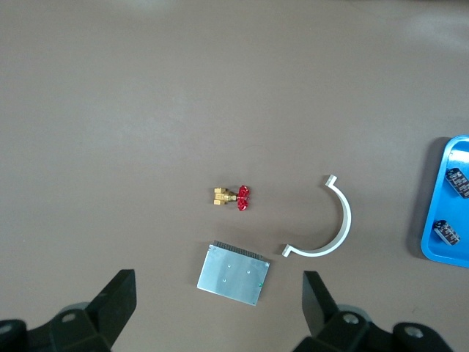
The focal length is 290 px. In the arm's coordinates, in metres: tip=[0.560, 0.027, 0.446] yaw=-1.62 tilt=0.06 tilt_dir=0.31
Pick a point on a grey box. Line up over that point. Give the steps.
Grey box: pixel (233, 273)
Where the gripper would land: (236, 200)
Gap right in the picture ≈ -0.010 m
Gap up in the picture ≈ -0.147 m
Picture right, in the arm's axes = (cos(yaw), sin(yaw)) = (cos(-1.62), sin(-1.62)) = (-0.049, -0.999)
Picture up, in the arm's axes = (-sin(yaw), cos(yaw)) = (0.999, -0.049)
Move = gap right * picture right + gap up * picture up = -0.010 * (-0.049, -0.999) + (-0.147) * (0.999, -0.049) = (-0.146, 0.017) m
New position = tip + move = (0.560, 0.027) + (-0.146, 0.017) = (0.414, 0.044) m
Length of the move = sqrt((-0.146)^2 + 0.017^2) = 0.147 m
Already lined up (within 0.02 m)? 0.147 >= 0.02, so no
